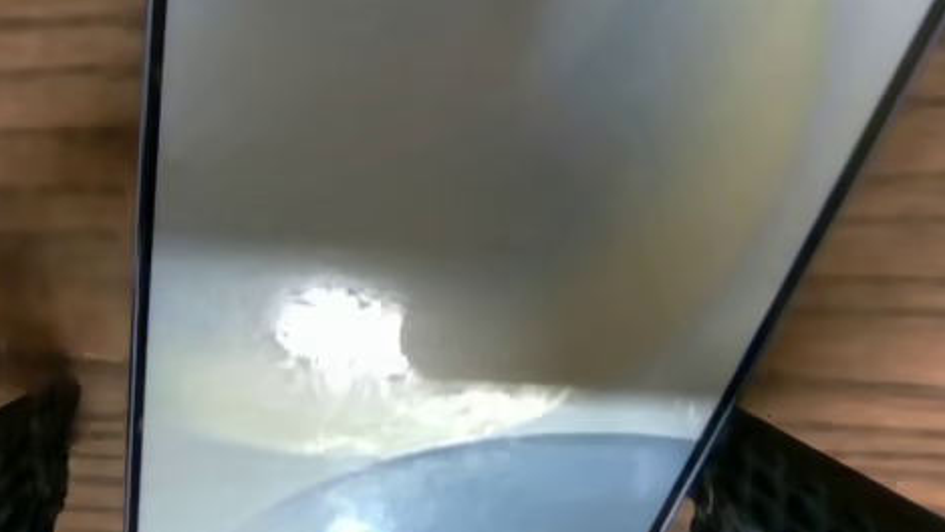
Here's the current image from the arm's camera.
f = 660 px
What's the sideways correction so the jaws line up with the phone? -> right: 0.7 in
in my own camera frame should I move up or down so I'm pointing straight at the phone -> up
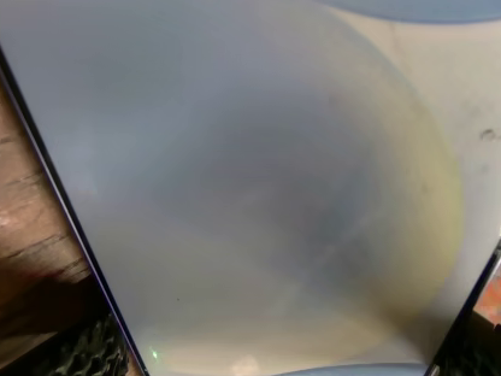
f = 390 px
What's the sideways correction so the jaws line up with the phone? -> right: 0.1 in
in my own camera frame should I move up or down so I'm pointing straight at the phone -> up
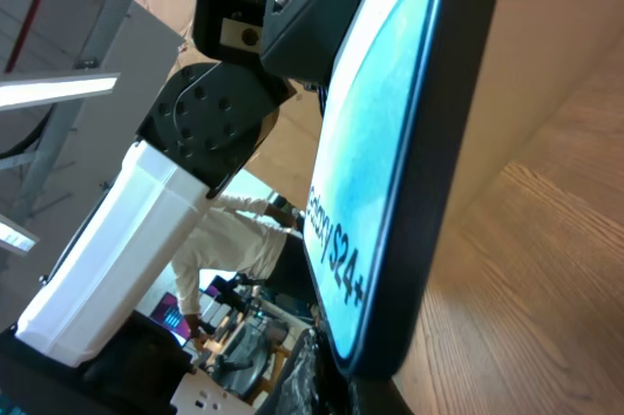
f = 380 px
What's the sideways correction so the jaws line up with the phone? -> right: 0.3 in
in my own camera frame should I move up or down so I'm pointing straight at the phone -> up
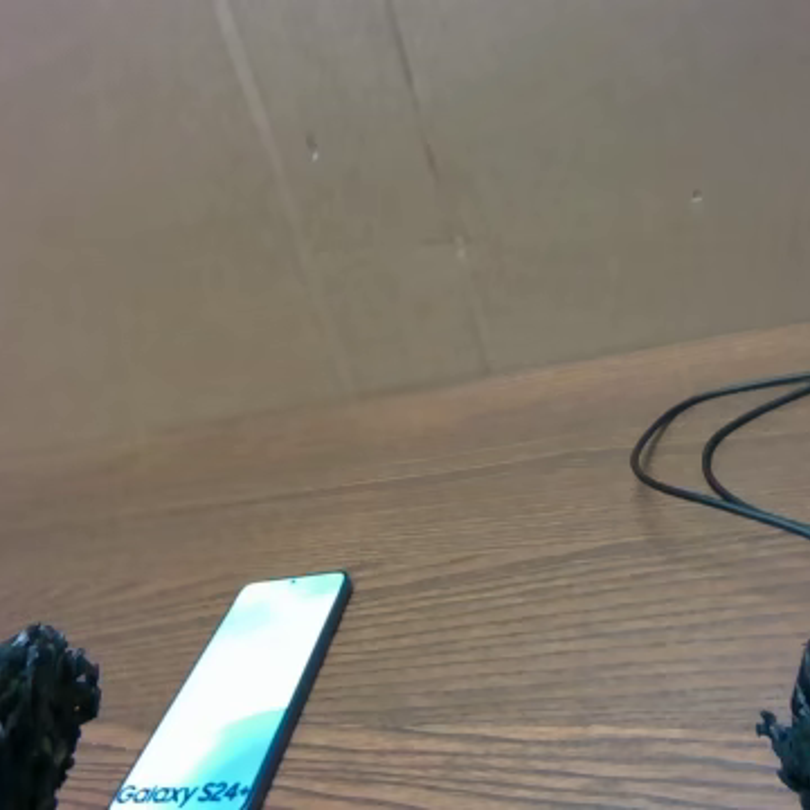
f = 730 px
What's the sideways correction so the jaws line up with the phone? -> left: 4.3 in
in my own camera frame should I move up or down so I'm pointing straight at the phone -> down
